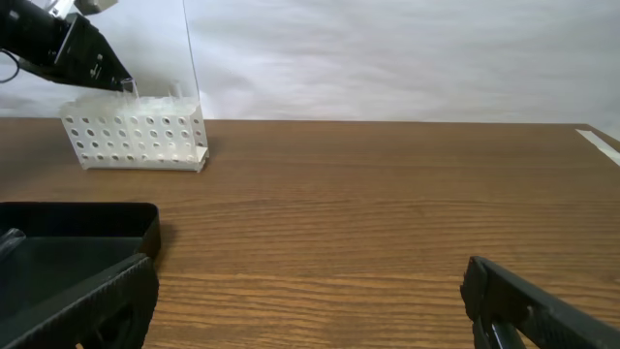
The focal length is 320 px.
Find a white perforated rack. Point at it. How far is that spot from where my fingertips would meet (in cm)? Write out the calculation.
Where the fingertips would meet: pixel (311, 271), depth: about 9.8 cm
White perforated rack: pixel (140, 132), depth: about 43.7 cm
Forward = object depth - fingertip depth = 43.7 - 9.8 = 33.9 cm
Right of the fingertips: about -23.6 cm
Down from the fingertips: about -9.2 cm
Total distance = sqrt(forward^2 + right^2 + down^2) = sqrt(33.9^2 + (-23.6)^2 + (-9.2)^2) = 42.3 cm
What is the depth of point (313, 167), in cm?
48.1
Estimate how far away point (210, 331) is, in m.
0.257
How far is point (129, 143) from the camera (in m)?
0.447
